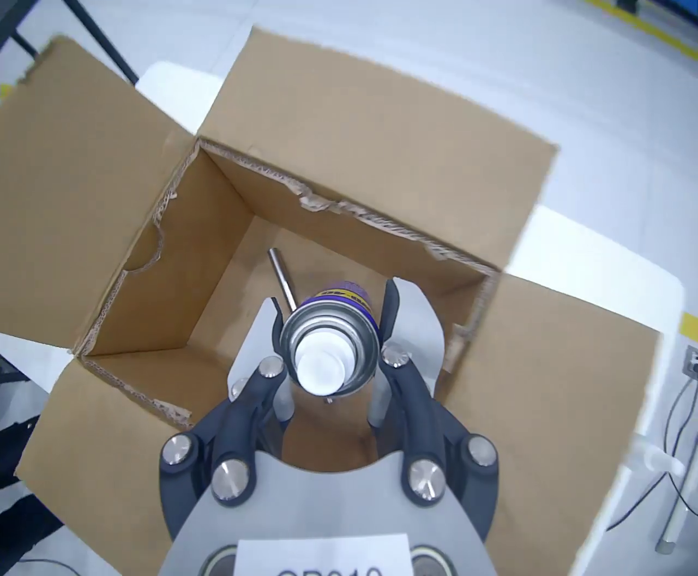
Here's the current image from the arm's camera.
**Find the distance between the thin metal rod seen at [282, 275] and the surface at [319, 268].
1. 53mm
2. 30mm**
1

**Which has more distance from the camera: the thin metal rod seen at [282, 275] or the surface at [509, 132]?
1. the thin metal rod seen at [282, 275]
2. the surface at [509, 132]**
1

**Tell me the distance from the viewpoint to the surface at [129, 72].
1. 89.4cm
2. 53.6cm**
2

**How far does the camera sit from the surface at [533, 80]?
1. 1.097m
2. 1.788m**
1

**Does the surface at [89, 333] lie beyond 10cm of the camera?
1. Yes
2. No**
1

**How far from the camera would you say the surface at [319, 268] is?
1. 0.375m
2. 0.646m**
1

